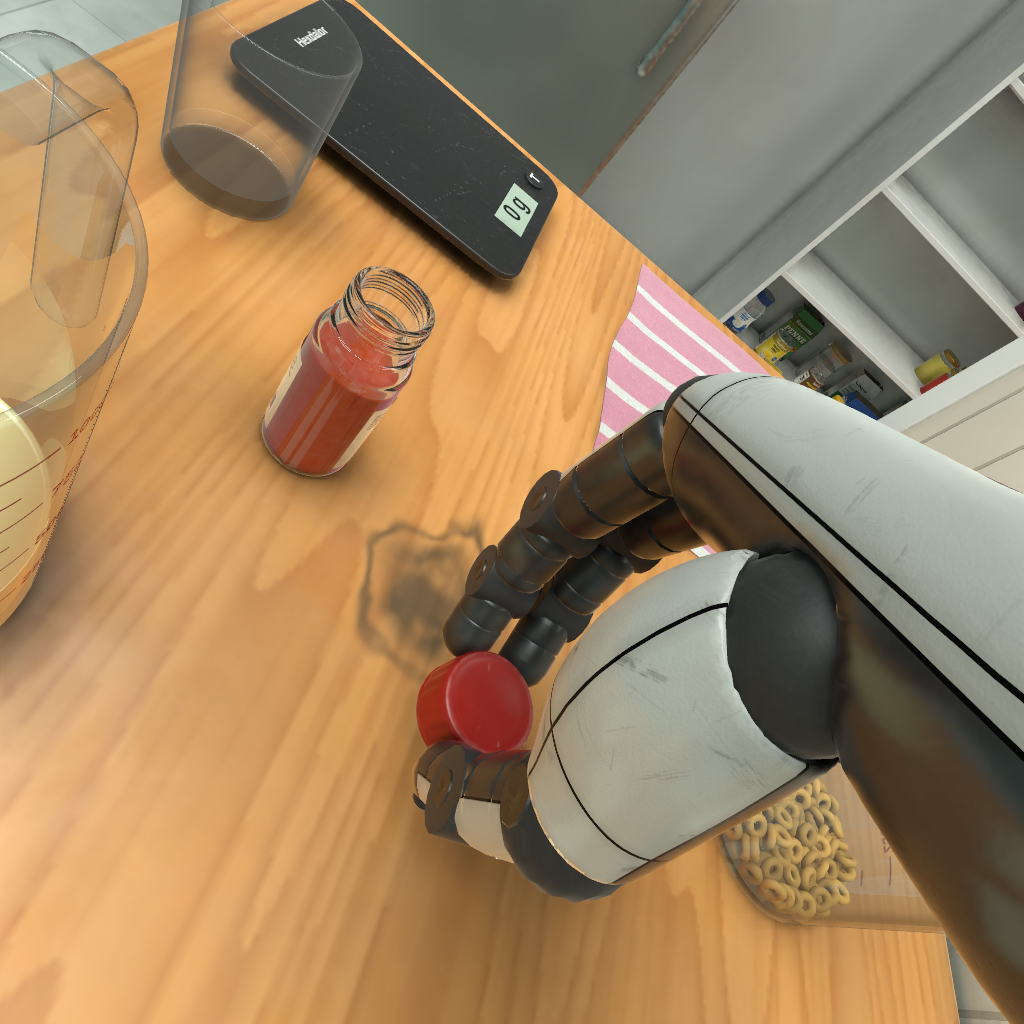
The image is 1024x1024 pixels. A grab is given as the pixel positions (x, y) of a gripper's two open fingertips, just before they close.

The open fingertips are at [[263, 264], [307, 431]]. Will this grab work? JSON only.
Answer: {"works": false, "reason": "slips"}

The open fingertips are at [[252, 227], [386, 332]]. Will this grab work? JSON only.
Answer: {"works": false, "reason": "finger_hits_object"}

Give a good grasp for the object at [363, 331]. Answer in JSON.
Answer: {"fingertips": [[286, 306], [427, 401]]}

